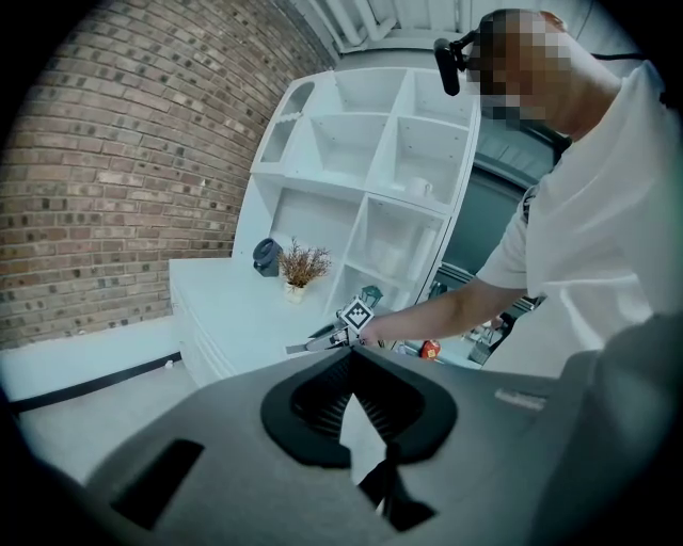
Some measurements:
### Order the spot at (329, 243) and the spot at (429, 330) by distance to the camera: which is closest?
The spot at (429, 330)

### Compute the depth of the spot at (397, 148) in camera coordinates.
0.565m

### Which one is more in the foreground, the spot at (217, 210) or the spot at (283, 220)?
The spot at (217, 210)

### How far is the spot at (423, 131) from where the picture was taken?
0.460m

